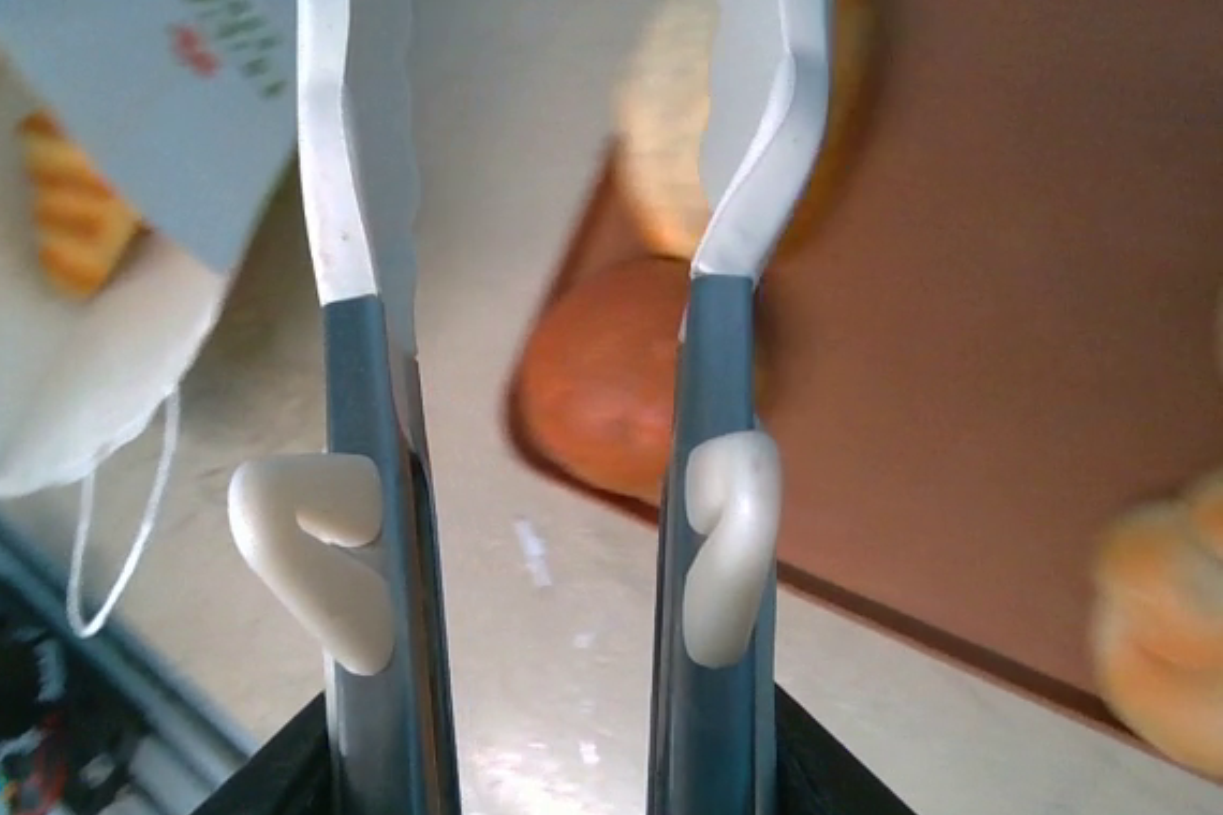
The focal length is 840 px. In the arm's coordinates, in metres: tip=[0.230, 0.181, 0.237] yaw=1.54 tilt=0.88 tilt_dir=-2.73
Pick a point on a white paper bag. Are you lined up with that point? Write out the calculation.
White paper bag: pixel (146, 33)
Where the gripper would land if lowered straight down: (549, 721)
Gap right in the image ≈ -0.226 m
Gap up in the image ≈ 0.259 m
Image right, in the arm's axes = (cos(yaw), sin(yaw)) = (cos(1.54), sin(1.54)) = (0.031, 1.000)
Image up, in the arm's axes = (-sin(yaw), cos(yaw)) = (-1.000, 0.031)
Move = gap right × image right + gap up × image up = -0.226 × (0.031, 1.000) + 0.259 × (-1.000, 0.031) = (-0.266, -0.218) m
New position = tip + move = (0.230, 0.181) + (-0.266, -0.218) = (-0.036, -0.037) m
Length of the move = √((-0.266)² + (-0.218)²) = 0.344 m
Lined up (within 0.02 m)? 0.344 ≥ 0.02, so no
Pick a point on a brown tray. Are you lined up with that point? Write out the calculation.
Brown tray: pixel (996, 344)
Where the gripper would land if lowered straight down: (549, 721)
Gap right in the image ≈ 0.057 m
Gap up in the image ≈ 0.116 m
Image right, in the arm's axes = (cos(yaw), sin(yaw)) = (cos(1.54), sin(1.54)) = (0.031, 1.000)
Image up, in the arm's axes = (-sin(yaw), cos(yaw)) = (-1.000, 0.031)
Move = gap right × image right + gap up × image up = 0.057 × (0.031, 1.000) + 0.116 × (-1.000, 0.031) = (-0.114, 0.061) m
New position = tip + move = (0.230, 0.181) + (-0.114, 0.061) = (0.116, 0.242) m
Length of the move = √((-0.114)² + 0.061²) = 0.129 m
Lined up (within 0.02 m)? 0.129 ≥ 0.02, so no
